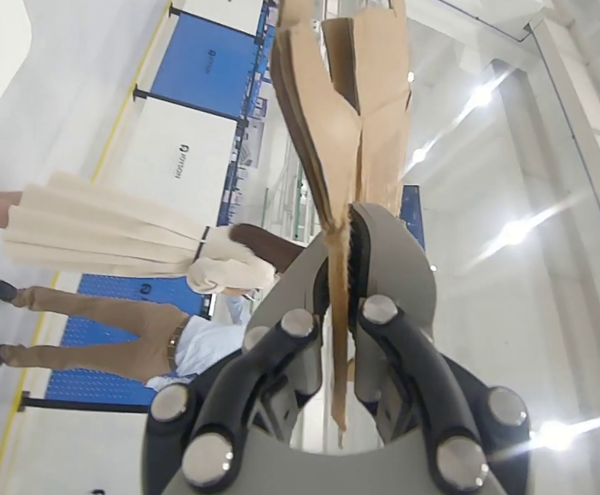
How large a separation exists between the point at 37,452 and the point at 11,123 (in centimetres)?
214.1

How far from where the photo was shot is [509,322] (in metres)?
3.096

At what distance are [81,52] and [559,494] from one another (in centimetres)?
486.5

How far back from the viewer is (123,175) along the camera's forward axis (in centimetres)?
330.9

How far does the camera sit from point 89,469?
246.6 cm

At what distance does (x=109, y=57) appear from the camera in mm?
2821

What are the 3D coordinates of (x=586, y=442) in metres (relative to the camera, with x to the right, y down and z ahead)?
(2.183, 1.497, 2.442)

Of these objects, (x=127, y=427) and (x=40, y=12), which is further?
(x=127, y=427)

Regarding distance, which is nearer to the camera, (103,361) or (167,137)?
(103,361)

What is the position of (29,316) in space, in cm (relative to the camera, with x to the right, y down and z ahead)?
(-182.4, 46.8, 242.9)

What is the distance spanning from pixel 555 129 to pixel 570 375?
84.31 inches

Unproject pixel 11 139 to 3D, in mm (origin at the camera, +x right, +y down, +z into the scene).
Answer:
(-1517, -566, 1826)

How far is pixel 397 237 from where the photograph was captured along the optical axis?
10.1 centimetres

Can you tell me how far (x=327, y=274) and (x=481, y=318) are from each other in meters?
3.836

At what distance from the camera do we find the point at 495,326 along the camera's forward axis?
322.9 cm

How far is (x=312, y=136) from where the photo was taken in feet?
0.269

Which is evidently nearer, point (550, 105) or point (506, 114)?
point (550, 105)

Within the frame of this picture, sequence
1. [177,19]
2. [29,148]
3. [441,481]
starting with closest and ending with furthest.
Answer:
[441,481]
[29,148]
[177,19]

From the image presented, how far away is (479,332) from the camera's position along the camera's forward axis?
11.115ft

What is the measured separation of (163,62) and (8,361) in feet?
10.351

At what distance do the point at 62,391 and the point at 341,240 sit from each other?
10.452ft

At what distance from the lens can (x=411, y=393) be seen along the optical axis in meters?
0.072

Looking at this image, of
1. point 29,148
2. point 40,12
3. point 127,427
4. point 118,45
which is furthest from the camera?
point 118,45
